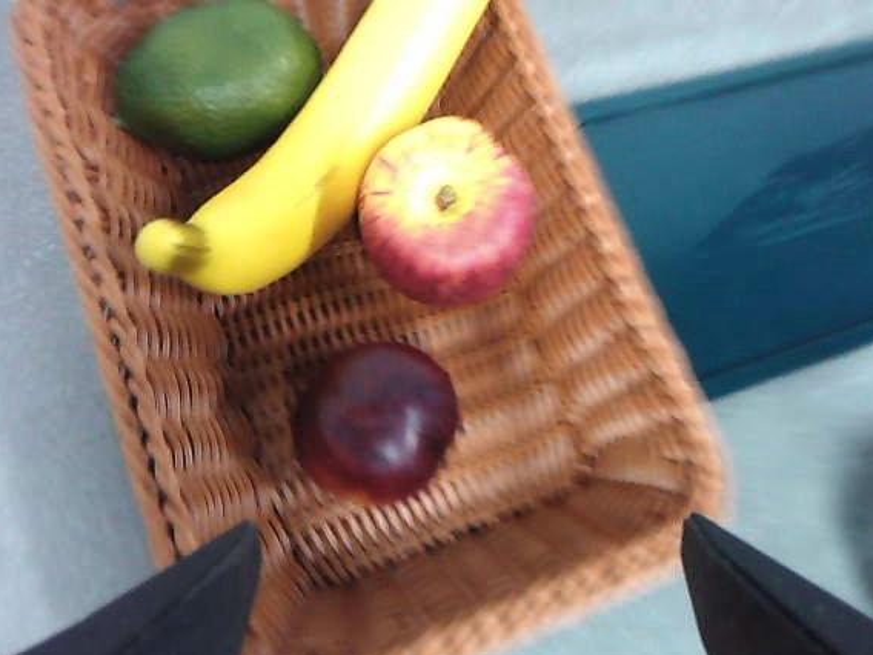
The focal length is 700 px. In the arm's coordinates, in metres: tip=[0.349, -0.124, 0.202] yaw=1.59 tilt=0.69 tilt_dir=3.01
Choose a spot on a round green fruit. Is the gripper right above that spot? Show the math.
Round green fruit: at (217, 74)
Going straight down, the gripper lands at: (429, 572)
Gap right in the image: about -0.086 m
Gap up in the image: about 0.183 m
Image right, in the arm's axes = (cos(yaw), sin(yaw)) = (cos(1.59), sin(1.59)) = (-0.019, 1.000)
Image up, in the arm's axes = (-sin(yaw), cos(yaw)) = (-1.000, -0.019)
Move = gap right * image right + gap up * image up = -0.086 * (-0.019, 1.000) + 0.183 * (-1.000, -0.019) = (-0.181, -0.089) m
New position = tip + move = (0.349, -0.124) + (-0.181, -0.089) = (0.168, -0.213) m
Distance to move = sqrt((-0.181)^2 + (-0.089)^2) = 0.202 m
Lined up (within 0.02 m)? 0.202 >= 0.02, so no
